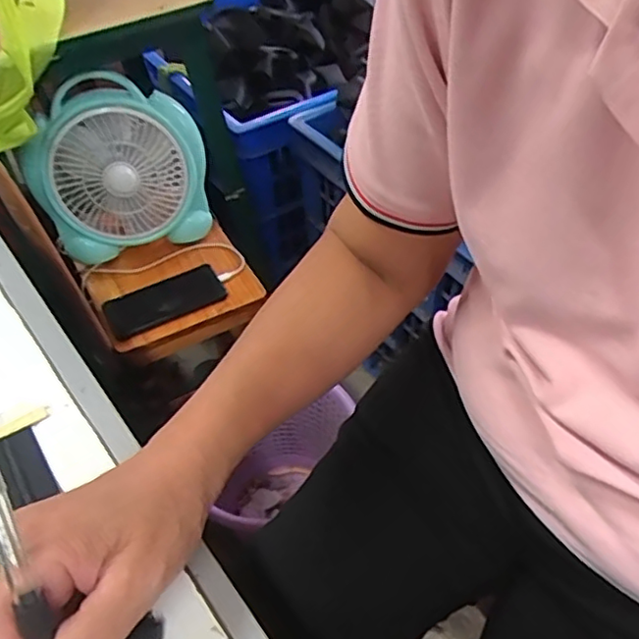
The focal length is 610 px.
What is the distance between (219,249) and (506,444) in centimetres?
68.7

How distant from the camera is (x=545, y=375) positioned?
30.2 cm

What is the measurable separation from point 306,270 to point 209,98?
36.58 inches

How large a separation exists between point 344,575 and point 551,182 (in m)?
0.298

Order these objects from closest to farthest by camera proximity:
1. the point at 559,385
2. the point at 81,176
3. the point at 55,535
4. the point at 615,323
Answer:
1. the point at 55,535
2. the point at 615,323
3. the point at 559,385
4. the point at 81,176

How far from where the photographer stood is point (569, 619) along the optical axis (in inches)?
14.85

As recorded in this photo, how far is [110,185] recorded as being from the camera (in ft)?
2.897

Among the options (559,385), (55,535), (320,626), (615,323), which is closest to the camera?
(55,535)

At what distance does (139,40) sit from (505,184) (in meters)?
0.670

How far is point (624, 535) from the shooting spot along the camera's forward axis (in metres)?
0.302

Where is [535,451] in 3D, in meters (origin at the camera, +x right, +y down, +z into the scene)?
(0.122, 0.075, 0.336)

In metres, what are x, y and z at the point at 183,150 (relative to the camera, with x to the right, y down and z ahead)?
(-0.194, -0.237, 0.905)

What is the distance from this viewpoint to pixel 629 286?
24.5 centimetres

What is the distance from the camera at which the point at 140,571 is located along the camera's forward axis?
23.8 cm

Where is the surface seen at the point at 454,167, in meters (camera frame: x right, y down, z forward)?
(0.062, -0.068, 0.285)

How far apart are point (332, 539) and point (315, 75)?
112.3cm

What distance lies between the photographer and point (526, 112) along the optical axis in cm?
24.6

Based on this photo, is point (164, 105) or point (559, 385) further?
point (164, 105)

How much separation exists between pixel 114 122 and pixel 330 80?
0.610 metres

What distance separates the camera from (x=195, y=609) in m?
0.284

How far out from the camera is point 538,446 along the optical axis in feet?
1.095

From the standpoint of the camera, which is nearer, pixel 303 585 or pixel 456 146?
pixel 456 146

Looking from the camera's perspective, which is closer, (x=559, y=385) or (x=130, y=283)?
(x=559, y=385)
